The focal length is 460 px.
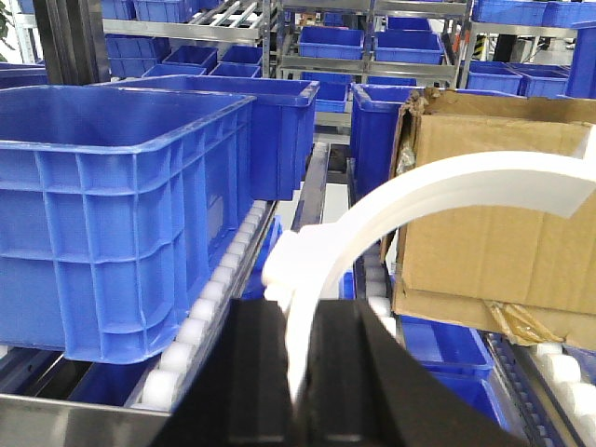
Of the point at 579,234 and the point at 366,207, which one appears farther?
the point at 579,234

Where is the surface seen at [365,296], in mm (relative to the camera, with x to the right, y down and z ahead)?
(72, 94, 502)

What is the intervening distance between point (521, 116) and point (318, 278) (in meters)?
0.62

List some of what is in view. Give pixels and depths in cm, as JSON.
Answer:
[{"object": "large blue bin", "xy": [121, 157], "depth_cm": 29.2}, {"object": "cardboard box", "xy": [494, 213], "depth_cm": 39.1}, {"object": "similar white curved strip", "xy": [418, 190], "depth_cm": 12.5}]

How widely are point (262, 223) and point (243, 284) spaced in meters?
0.16

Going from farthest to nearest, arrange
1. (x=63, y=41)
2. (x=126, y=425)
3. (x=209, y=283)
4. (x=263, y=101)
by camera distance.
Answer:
(x=63, y=41) → (x=263, y=101) → (x=209, y=283) → (x=126, y=425)

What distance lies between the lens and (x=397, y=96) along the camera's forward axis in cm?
108.9

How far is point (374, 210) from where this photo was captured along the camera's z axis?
0.399 ft

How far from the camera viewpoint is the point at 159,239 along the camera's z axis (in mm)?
349

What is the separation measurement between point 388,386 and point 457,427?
0.042ft

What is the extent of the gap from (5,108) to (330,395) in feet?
2.18

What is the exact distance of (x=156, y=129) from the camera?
69.2 cm

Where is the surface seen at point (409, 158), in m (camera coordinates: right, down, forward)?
(0.095, -0.045, 0.399)

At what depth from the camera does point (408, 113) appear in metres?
0.40

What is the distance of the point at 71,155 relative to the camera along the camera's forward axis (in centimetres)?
29.0

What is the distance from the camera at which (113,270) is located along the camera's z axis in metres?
0.32

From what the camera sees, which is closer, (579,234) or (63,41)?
(579,234)

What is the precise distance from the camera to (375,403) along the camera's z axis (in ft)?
0.25
